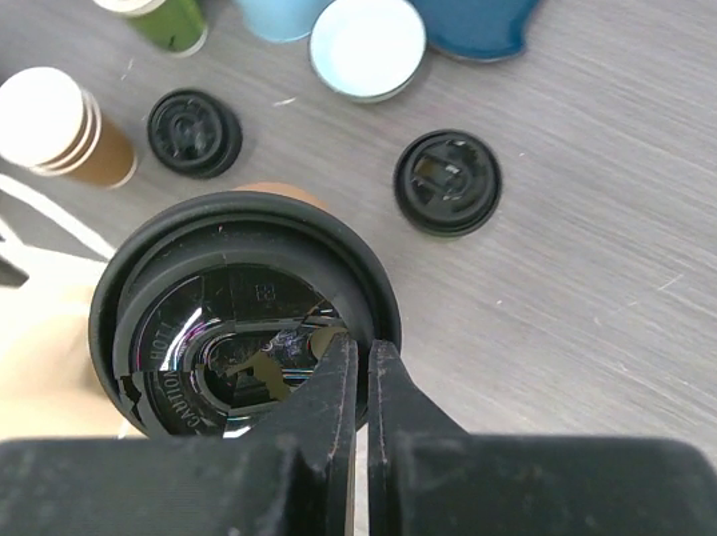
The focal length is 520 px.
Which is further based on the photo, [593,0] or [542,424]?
[593,0]

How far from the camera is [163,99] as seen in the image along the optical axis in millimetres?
534

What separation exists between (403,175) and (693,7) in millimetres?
379

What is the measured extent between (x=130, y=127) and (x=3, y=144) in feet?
0.468

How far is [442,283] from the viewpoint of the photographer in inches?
20.57

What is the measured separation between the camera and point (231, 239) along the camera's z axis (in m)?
0.135

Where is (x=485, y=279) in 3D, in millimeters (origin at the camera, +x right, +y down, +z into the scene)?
(126, 11, 518)

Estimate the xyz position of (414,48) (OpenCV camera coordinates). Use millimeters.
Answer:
(55, -213, 511)

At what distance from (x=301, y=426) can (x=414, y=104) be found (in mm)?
515

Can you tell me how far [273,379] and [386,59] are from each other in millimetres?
468

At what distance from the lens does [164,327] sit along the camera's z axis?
139mm

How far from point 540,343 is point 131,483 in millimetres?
511

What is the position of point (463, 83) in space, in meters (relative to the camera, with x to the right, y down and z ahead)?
(0.111, -0.193, 0.548)

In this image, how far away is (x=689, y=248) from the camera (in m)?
0.497

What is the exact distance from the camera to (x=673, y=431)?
0.476 metres

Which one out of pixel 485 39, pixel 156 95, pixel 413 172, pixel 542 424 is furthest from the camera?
pixel 156 95

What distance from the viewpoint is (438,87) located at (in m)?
0.551

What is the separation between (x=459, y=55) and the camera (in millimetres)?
520

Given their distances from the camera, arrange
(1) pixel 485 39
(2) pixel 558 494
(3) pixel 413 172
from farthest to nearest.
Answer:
(1) pixel 485 39, (3) pixel 413 172, (2) pixel 558 494

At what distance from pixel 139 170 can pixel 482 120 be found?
37.2 cm

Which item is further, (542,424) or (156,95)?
(156,95)

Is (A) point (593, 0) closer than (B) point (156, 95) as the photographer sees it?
Yes

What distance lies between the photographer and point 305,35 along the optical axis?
1.888 feet
